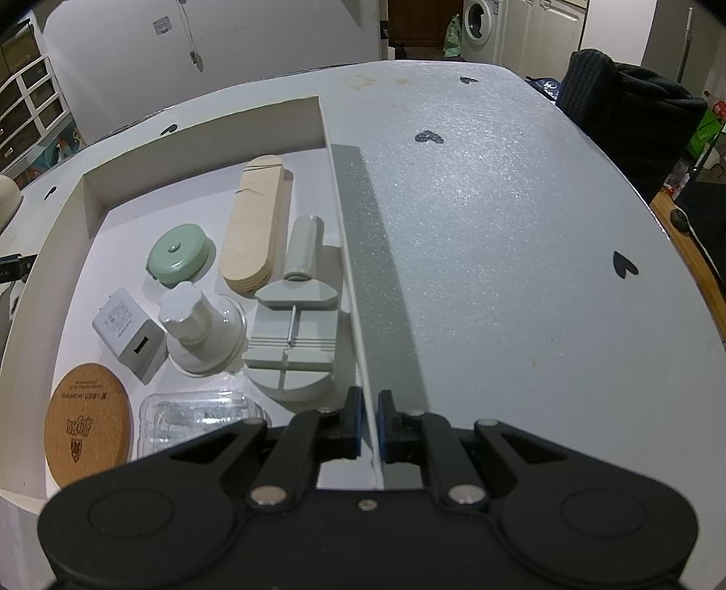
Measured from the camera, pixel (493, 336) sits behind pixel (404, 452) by 9.7 cm.
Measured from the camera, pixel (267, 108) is 24.8 cm away.
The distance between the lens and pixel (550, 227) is 22.7 cm.
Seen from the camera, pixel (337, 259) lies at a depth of 21.4 cm.
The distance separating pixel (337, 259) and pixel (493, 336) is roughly 10.7 cm.
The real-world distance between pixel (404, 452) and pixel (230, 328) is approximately 13.6 cm.
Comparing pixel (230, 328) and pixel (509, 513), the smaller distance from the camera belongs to pixel (509, 513).
